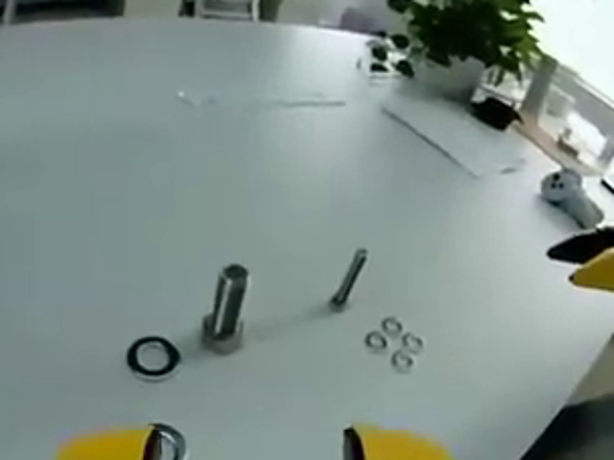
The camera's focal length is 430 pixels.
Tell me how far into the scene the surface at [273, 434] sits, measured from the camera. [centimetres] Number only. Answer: 25.5
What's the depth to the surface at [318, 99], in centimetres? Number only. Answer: 74.3
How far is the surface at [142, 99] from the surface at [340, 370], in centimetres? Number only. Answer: 48.2
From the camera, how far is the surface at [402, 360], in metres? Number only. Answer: 0.334
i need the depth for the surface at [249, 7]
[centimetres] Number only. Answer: 299.4
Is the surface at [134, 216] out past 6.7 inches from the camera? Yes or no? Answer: yes
